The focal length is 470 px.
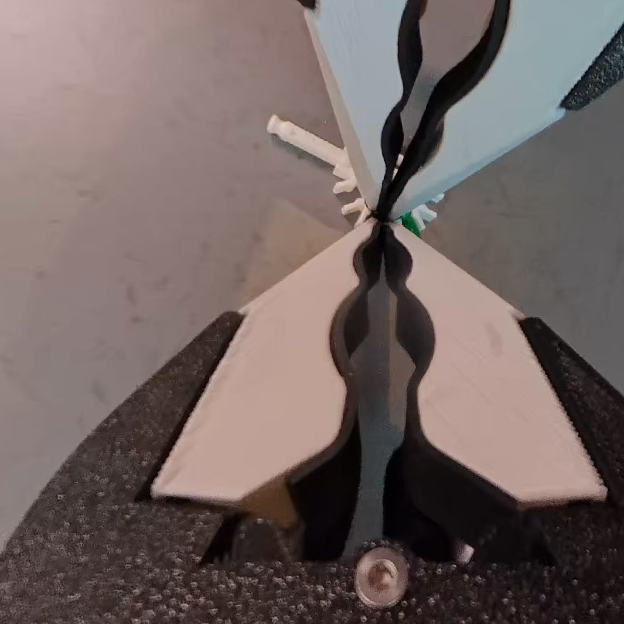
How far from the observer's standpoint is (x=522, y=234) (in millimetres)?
165

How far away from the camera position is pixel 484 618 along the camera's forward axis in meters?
0.049

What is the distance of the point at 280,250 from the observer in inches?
6.03

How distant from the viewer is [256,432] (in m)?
0.077

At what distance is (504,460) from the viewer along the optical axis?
0.067 metres

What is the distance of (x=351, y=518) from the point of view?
0.148m

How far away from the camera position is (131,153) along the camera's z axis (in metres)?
0.149

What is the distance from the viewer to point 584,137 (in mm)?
171

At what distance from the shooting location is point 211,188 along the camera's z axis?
15.2 centimetres
